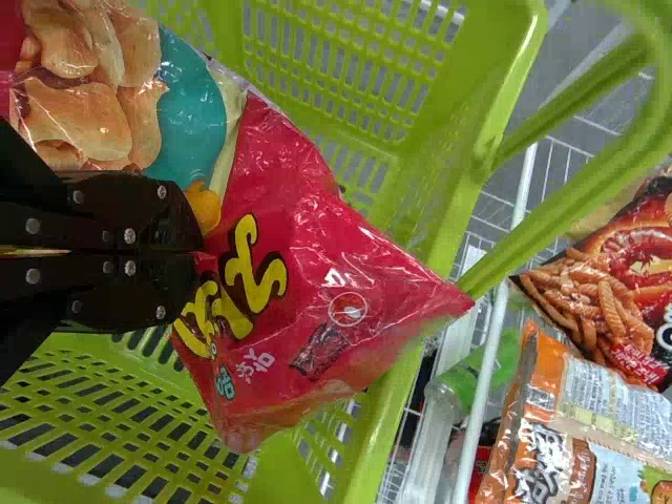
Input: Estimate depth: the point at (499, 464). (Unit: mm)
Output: 333
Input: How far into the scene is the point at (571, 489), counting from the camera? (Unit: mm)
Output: 309
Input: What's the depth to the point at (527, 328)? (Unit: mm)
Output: 383
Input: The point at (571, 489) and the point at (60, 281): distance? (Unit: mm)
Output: 365
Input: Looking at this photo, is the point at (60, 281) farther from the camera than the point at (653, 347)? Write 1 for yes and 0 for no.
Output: 0
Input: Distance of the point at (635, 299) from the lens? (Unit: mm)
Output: 365
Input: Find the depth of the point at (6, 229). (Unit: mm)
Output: 87
